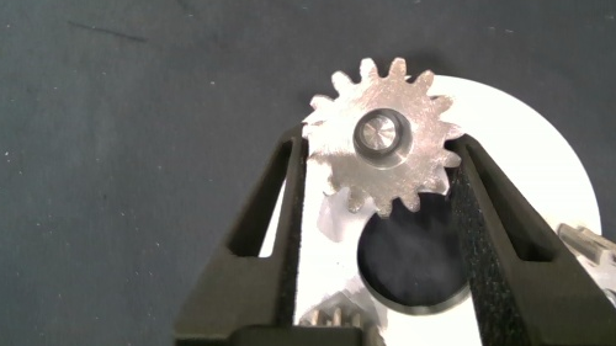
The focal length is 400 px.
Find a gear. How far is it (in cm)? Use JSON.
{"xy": [376, 131], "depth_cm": 11.0}
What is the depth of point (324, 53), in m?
0.156
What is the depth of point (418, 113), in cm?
10.6
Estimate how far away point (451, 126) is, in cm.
10.8
